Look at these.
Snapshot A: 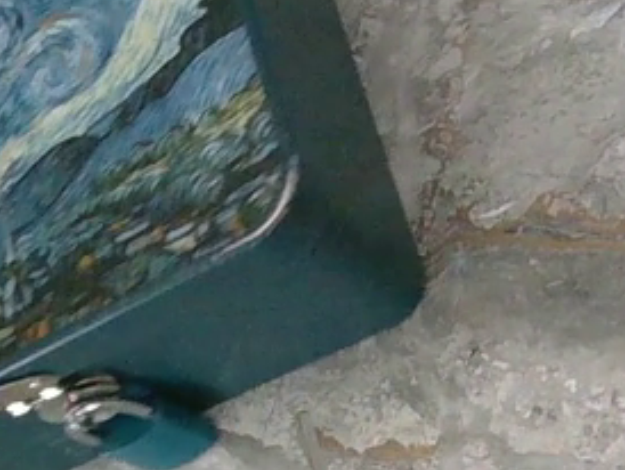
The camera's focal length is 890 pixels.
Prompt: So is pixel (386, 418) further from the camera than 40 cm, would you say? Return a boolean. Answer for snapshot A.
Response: false

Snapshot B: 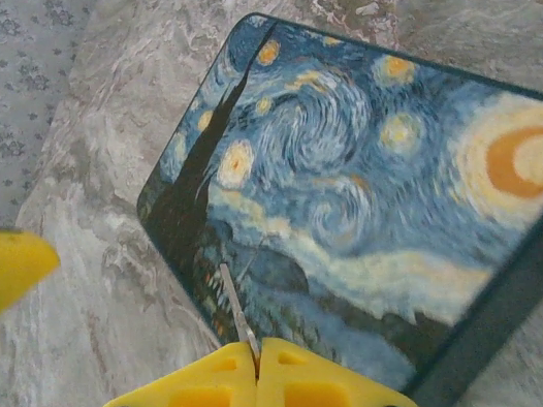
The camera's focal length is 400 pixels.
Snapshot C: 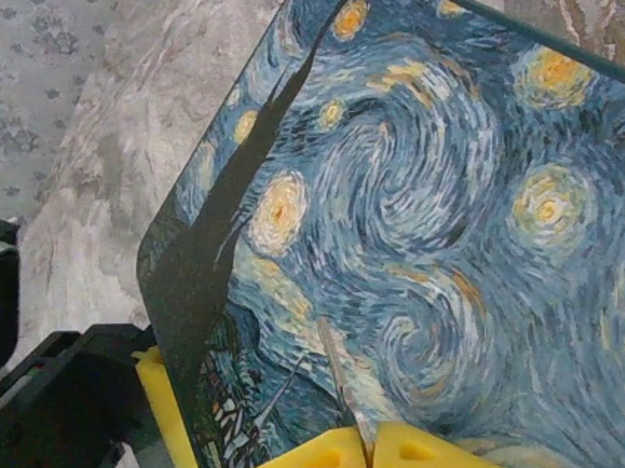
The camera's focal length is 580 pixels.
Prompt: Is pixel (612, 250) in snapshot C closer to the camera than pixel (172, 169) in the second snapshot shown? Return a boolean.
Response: true

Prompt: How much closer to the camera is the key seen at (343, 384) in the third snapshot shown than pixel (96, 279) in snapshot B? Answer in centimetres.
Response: 26.4

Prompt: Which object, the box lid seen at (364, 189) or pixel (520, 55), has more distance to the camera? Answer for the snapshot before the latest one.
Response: pixel (520, 55)

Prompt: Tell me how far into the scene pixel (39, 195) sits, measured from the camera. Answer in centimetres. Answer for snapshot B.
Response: 55.1

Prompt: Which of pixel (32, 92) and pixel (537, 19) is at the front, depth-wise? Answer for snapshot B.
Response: pixel (537, 19)

